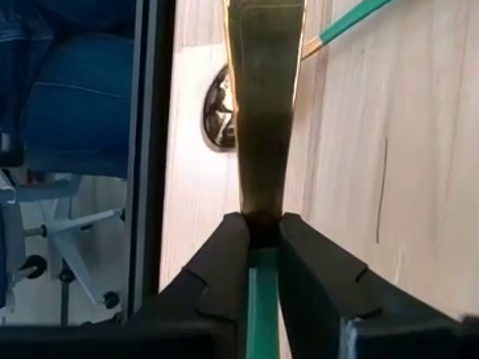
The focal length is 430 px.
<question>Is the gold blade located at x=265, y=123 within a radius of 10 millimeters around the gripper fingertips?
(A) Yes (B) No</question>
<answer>B</answer>
